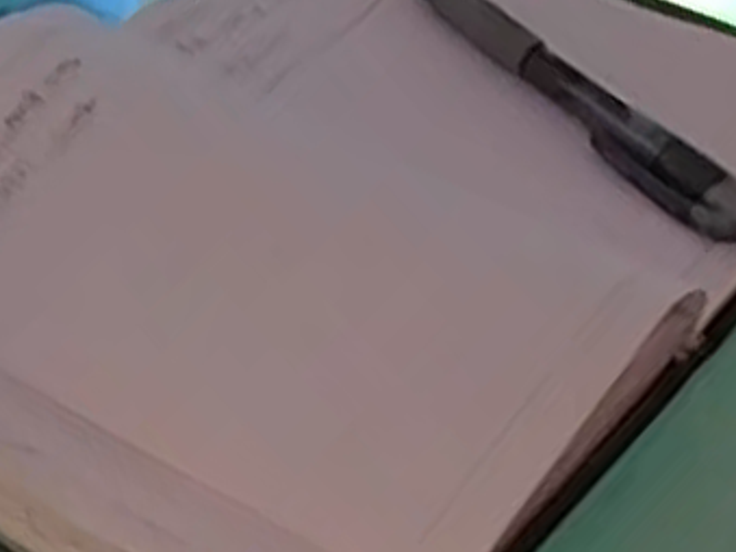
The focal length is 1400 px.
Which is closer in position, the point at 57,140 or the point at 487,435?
the point at 487,435

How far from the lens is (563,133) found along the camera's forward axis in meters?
0.34

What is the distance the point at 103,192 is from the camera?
11.45 inches

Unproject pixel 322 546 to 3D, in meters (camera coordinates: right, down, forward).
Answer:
(-0.007, 0.044, 0.228)

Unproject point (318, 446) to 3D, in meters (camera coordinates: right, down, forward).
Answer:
(-0.009, 0.030, 0.246)

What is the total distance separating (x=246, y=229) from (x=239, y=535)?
3.02 inches

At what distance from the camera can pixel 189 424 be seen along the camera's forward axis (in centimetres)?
24.8

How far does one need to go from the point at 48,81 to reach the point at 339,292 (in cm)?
8.9

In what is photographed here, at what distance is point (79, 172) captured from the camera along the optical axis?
29.4 cm

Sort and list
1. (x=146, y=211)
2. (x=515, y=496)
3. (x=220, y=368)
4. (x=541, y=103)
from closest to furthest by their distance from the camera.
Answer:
(x=515, y=496)
(x=220, y=368)
(x=146, y=211)
(x=541, y=103)

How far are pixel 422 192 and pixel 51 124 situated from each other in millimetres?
81

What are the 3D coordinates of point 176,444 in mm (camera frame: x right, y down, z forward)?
(-34, 30, 245)

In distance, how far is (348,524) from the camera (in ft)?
0.76

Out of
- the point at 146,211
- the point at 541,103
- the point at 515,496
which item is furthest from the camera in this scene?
the point at 541,103

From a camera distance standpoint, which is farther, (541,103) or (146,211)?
(541,103)

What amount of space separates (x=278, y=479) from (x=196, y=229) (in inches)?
2.62

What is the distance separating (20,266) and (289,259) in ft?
0.17

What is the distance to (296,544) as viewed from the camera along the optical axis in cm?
22.8

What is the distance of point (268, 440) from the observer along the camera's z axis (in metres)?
0.25

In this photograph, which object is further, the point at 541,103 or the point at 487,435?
the point at 541,103

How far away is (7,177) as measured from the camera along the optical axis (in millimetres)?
292

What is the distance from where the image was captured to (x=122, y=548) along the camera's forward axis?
225 mm

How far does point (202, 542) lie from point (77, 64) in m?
0.13
